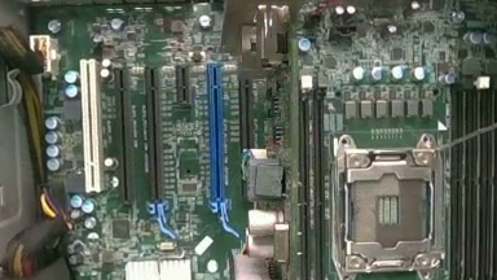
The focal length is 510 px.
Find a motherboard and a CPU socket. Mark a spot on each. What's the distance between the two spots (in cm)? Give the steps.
Motherboard: pixel (176, 162), depth ≈ 34.4 cm
CPU socket: pixel (386, 198), depth ≈ 34.6 cm
Difference in the image plane ≈ 14.4 cm
Depth difference = 34.6 - 34.4 = 0.2 cm
Straight-line distance = √(difference in the image plane² + depth difference²) = √(14.4² + 0.2²) = 14.4 cm
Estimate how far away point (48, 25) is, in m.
0.336
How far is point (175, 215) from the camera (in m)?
0.346
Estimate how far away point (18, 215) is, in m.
0.313
